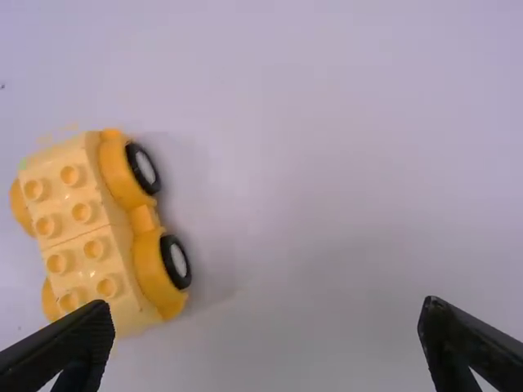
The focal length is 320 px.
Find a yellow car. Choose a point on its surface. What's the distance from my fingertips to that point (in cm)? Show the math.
Where the fingertips would meet: pixel (264, 317), depth ≈ 9.5 cm
Yellow car: pixel (82, 193), depth ≈ 13.1 cm
Ahead = object depth − fingertip depth = 13.1 − 9.5 = 3.6 cm
Right of the fingertips ≈ -7.4 cm
Down from the fingertips ≈ -3.7 cm
Total distance = √(ahead² + right² + down²) = √(3.6² + (-7.4)² + (-3.7)²) = 9.0 cm
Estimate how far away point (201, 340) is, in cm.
16.2
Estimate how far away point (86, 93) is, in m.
0.174
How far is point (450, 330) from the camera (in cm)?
7.9
